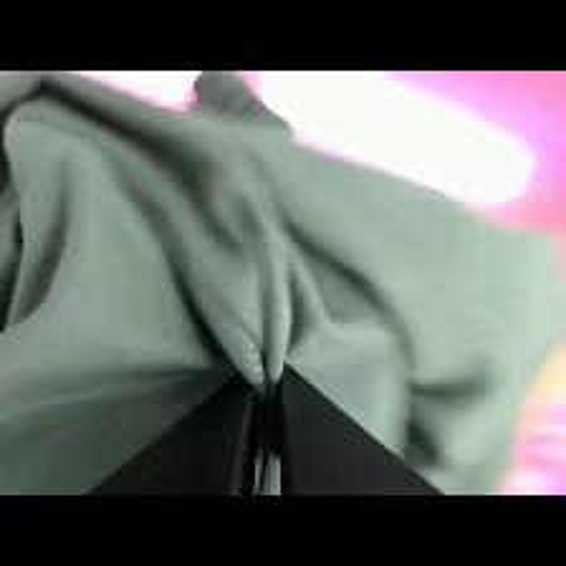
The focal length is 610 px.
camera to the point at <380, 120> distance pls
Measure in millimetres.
292 millimetres
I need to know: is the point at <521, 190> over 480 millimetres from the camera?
no
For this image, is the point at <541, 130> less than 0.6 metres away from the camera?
yes
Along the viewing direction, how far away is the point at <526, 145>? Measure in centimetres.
31.5 centimetres
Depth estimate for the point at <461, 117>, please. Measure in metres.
0.303 metres
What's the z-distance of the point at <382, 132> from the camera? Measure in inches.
11.5 inches
